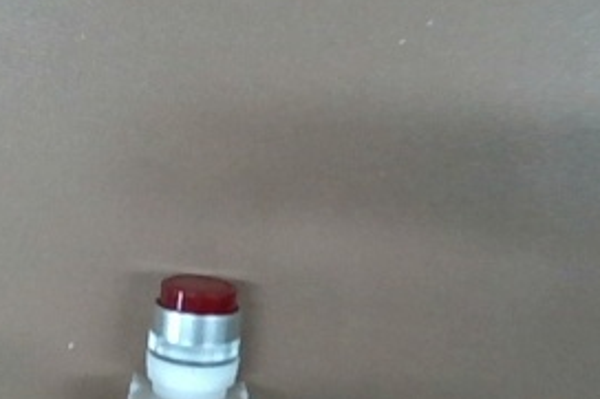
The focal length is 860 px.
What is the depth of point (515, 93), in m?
0.262
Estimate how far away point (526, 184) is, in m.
0.270
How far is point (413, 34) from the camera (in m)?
0.256
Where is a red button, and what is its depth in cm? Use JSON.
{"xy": [190, 294], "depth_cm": 25.2}
